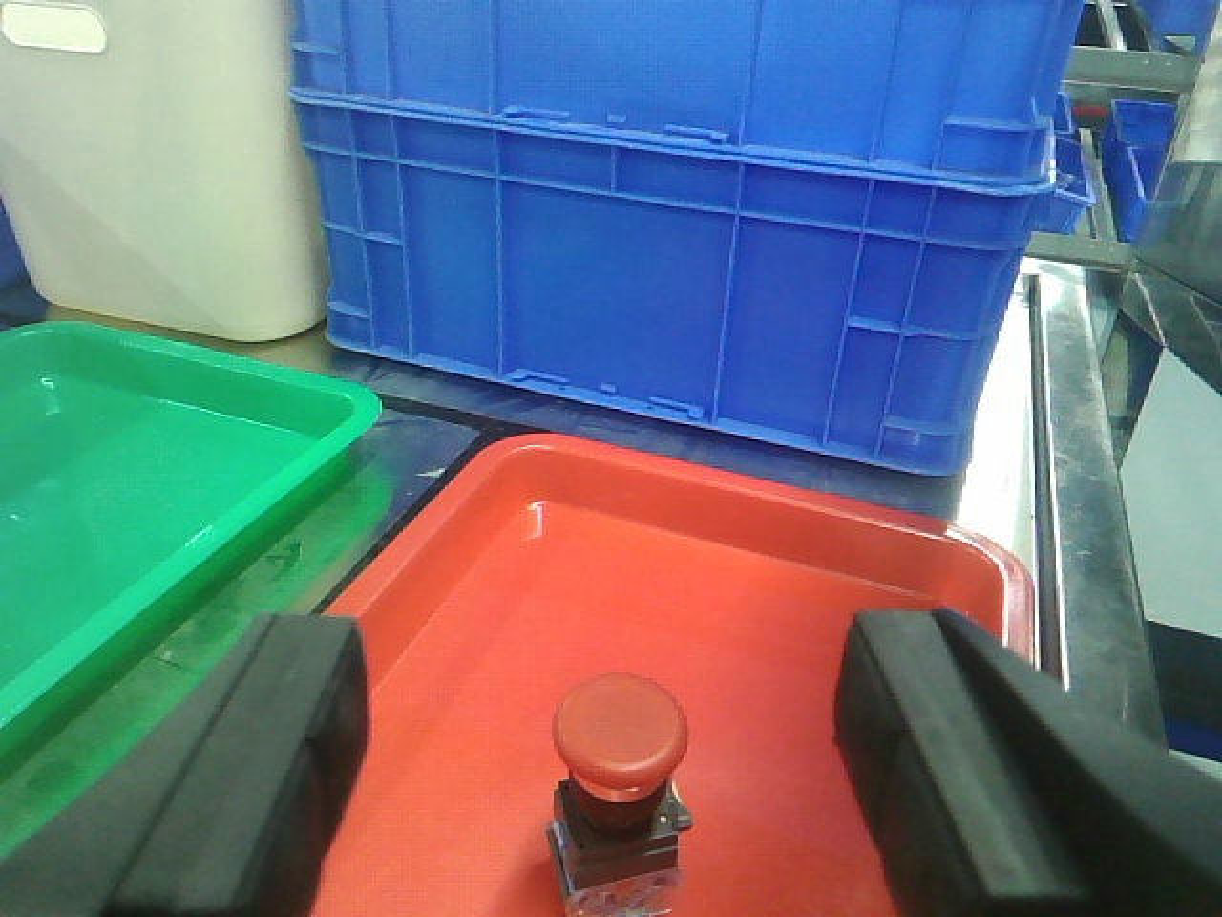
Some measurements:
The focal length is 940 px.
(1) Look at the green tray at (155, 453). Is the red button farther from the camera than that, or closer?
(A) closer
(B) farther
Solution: A
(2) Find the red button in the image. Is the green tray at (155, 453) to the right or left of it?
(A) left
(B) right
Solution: A
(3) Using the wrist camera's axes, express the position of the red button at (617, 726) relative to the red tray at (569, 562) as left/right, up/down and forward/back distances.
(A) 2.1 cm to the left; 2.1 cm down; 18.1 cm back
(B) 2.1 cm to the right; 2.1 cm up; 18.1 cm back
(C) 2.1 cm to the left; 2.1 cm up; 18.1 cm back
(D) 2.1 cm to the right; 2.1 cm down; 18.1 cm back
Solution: D
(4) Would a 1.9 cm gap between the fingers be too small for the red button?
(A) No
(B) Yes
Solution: B
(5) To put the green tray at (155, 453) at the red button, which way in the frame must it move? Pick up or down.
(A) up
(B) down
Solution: B
